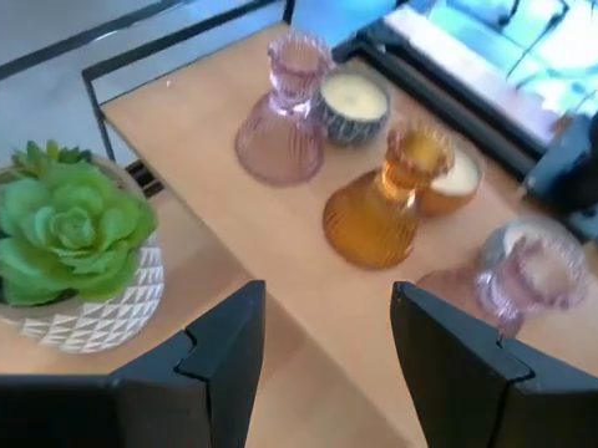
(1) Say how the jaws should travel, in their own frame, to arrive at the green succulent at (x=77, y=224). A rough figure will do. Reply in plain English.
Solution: You'd move 15cm to the left, 3cm down and 14cm forward.
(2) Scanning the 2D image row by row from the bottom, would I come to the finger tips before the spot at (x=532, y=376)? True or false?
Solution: False.
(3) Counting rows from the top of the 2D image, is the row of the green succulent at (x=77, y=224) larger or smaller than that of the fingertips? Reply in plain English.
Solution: The row number is smaller for the green succulent at (x=77, y=224).
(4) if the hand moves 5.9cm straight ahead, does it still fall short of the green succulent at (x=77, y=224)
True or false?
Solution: true
